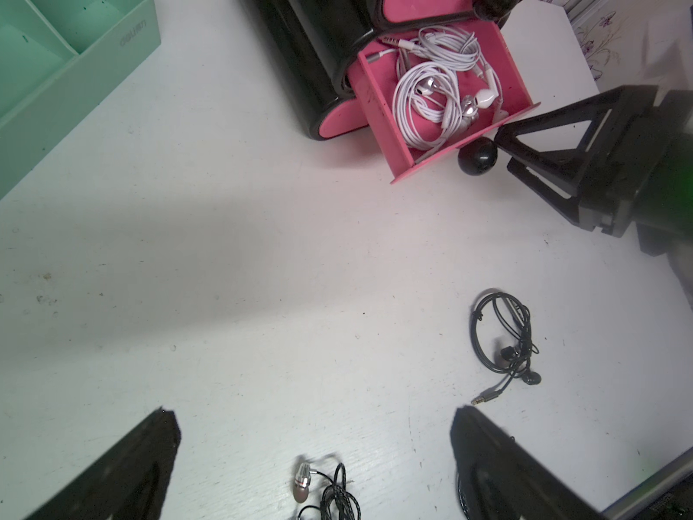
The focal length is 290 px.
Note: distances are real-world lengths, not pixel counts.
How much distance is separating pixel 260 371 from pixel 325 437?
7.4cm

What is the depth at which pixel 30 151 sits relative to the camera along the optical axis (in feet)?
0.603

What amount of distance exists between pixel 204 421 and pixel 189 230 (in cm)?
13.9

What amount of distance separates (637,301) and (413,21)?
50.0 cm

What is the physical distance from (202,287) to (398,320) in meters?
0.182

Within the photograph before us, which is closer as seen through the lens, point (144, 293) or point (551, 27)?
point (144, 293)

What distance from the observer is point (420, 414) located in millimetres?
280

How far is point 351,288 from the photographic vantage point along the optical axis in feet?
0.920

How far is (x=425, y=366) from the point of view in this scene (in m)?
0.294

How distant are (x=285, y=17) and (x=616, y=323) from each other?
0.536 metres

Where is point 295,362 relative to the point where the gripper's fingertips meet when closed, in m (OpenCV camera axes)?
(-0.034, 0.031, 0.147)

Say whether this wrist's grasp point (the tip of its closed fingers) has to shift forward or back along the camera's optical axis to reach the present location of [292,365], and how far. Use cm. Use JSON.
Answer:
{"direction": "forward", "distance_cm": 14.6}

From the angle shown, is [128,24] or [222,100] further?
[222,100]

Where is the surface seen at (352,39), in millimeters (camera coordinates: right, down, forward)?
(3, -144, 204)

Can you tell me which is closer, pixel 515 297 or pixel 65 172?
pixel 65 172

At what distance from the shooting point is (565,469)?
0.337m

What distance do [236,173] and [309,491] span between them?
0.254m

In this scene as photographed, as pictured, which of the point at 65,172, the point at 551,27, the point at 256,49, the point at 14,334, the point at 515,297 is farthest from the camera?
the point at 551,27

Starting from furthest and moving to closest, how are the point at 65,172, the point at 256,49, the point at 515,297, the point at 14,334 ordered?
1. the point at 515,297
2. the point at 256,49
3. the point at 65,172
4. the point at 14,334

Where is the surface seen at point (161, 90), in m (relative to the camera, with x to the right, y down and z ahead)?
(-0.168, -0.144, 0.246)

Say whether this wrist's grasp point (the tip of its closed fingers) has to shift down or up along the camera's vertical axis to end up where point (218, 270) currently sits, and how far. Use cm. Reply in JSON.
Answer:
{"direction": "up", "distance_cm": 4.1}

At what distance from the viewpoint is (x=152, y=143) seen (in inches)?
9.16

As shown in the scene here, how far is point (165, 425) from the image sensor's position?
0.083m

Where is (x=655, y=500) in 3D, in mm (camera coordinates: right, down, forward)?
(348, 256, 374)

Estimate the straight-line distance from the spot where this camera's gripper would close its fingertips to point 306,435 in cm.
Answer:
16.3

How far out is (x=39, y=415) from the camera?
6.57 inches

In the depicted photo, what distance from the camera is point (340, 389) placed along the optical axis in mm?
254
